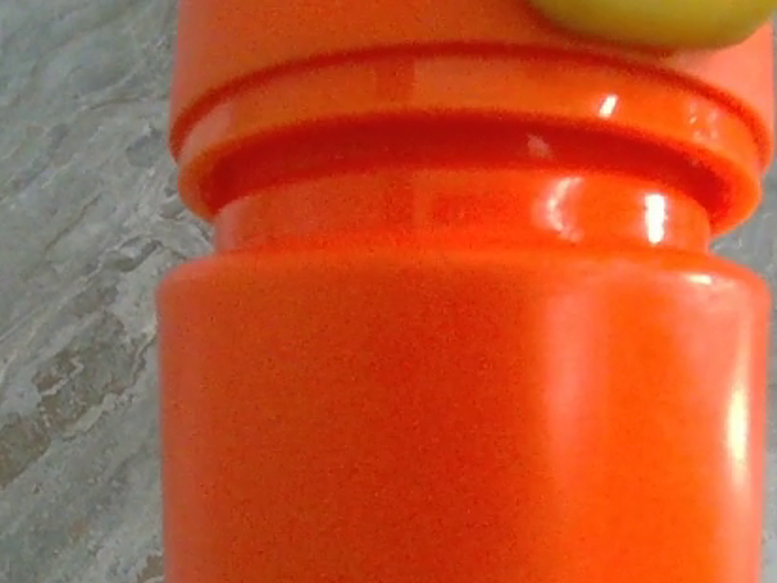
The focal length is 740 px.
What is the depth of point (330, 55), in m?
0.049
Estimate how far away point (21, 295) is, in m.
0.367
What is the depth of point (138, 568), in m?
0.295
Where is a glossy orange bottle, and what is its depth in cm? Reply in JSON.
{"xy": [464, 353], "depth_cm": 4.7}
